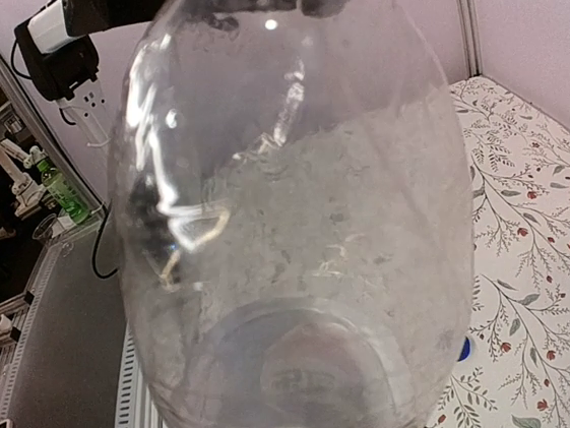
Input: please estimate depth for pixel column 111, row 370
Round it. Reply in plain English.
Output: It's roughly 18 in from the lens.
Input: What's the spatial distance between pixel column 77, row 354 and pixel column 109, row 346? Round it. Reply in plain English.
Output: It's about 3 in.
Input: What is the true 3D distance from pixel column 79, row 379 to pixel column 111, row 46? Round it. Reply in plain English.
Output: I get 25 in.
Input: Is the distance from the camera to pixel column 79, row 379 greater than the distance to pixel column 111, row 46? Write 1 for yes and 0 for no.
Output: 0
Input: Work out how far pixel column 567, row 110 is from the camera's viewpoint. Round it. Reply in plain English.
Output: Maybe 18 in.
